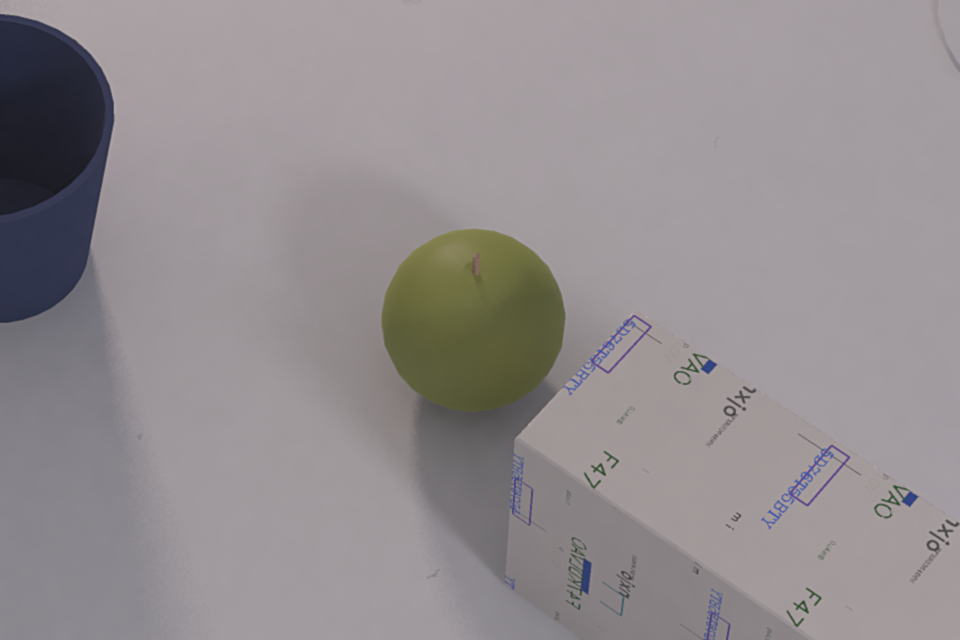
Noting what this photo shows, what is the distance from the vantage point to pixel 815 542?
3.675 feet

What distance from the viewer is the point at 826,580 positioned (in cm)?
111.3

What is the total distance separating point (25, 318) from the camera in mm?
1272

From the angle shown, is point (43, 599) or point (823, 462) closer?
point (823, 462)

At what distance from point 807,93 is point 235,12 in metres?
0.217

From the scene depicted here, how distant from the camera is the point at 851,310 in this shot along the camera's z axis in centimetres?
128.4

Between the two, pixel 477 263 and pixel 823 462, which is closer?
pixel 823 462

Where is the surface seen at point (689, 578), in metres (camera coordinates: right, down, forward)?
(0.066, 0.081, 1.126)

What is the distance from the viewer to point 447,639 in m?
1.206

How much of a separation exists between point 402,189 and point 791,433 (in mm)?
225

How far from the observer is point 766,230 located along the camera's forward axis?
130.3cm

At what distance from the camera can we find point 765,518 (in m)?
1.125

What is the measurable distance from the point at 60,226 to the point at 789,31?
11.87 inches

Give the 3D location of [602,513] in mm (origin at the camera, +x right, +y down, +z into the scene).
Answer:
(39, 61, 1135)

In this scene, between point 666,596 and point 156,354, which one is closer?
point 666,596

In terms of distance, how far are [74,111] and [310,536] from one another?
0.173 metres

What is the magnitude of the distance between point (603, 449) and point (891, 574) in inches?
3.90

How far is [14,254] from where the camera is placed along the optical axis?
1.222m

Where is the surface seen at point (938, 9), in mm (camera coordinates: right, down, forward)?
(174, -118, 1359)

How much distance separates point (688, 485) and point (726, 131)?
233 millimetres

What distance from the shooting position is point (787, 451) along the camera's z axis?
113.9cm
